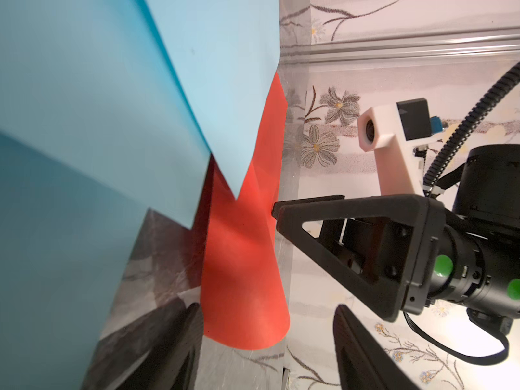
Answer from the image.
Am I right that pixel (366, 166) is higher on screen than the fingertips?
yes
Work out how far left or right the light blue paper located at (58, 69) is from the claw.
left by 1.4in
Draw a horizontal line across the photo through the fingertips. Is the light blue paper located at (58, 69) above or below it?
above
